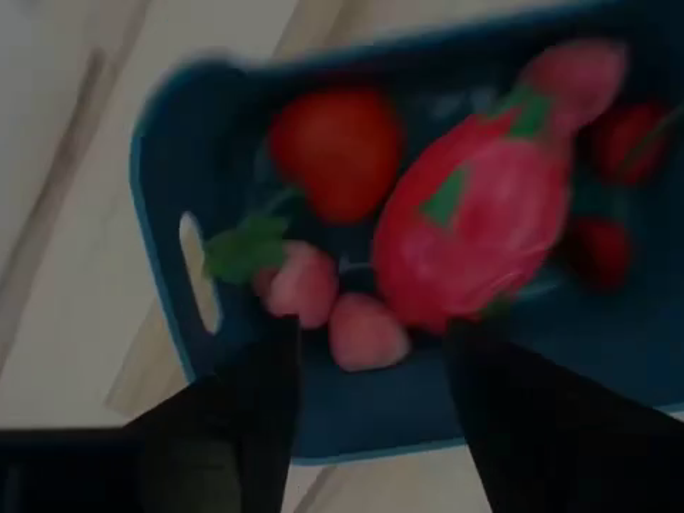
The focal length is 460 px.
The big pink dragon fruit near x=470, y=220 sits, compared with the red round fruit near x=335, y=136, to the right in the photo.
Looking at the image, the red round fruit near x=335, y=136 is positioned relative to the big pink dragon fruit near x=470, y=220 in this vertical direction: up.
